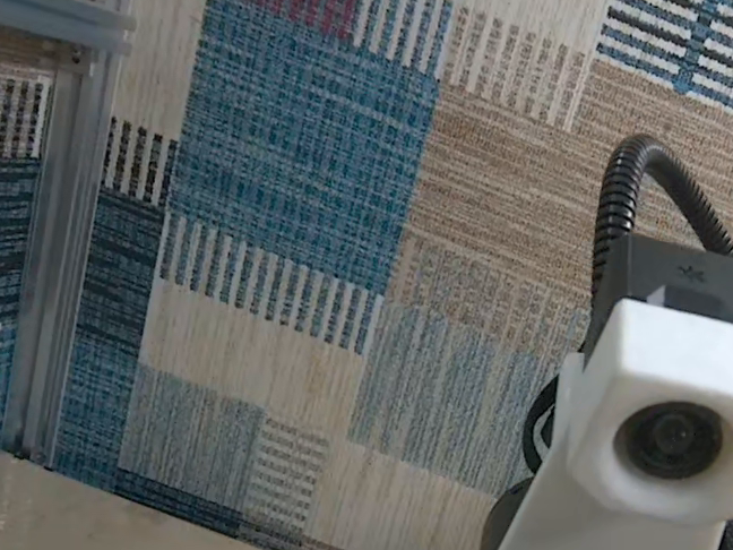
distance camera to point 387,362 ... 764 millimeters
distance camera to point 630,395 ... 126 millimeters
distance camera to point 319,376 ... 790 millimeters
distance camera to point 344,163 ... 752 millimeters
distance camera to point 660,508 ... 137 millimeters
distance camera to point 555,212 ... 687 millimeters
